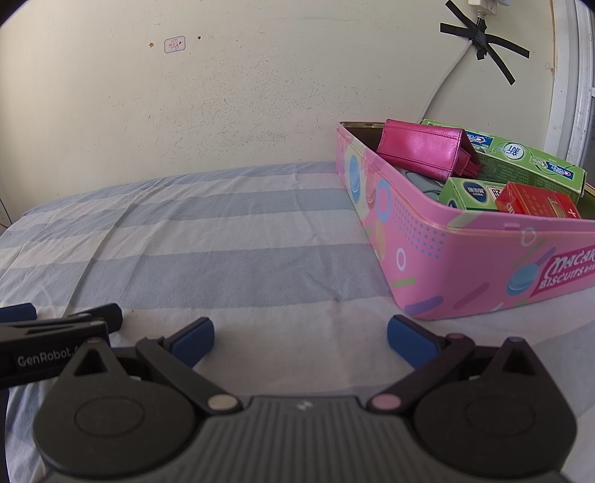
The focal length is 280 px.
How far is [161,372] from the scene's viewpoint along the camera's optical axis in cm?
6.4

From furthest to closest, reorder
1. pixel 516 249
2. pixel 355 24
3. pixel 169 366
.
pixel 355 24, pixel 516 249, pixel 169 366

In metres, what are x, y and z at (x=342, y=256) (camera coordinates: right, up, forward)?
(0.031, 0.001, 0.209)

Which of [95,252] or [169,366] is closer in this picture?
[169,366]

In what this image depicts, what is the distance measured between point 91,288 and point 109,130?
1.072 ft

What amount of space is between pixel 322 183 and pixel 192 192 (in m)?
0.165

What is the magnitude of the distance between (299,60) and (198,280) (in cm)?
34.2

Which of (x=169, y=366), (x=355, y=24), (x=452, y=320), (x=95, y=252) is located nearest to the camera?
(x=169, y=366)

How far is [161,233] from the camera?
24.7 centimetres

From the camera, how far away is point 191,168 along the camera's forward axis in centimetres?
41.3

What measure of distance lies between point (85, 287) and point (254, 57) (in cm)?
36.3

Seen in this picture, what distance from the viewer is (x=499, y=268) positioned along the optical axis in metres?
0.125

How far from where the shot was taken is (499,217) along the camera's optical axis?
0.105 metres

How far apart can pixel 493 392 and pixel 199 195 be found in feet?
1.109

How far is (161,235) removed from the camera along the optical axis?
0.243 metres

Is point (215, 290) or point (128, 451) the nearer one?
point (128, 451)

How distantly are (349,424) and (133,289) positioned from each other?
193mm

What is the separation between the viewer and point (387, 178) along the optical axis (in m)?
0.165

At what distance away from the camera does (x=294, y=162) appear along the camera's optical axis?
42.7 cm

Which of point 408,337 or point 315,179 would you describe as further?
point 315,179

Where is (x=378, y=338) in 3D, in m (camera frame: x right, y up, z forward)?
(0.043, -0.045, 0.146)

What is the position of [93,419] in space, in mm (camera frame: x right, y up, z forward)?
(-43, -34, 38)

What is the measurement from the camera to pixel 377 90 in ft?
1.194
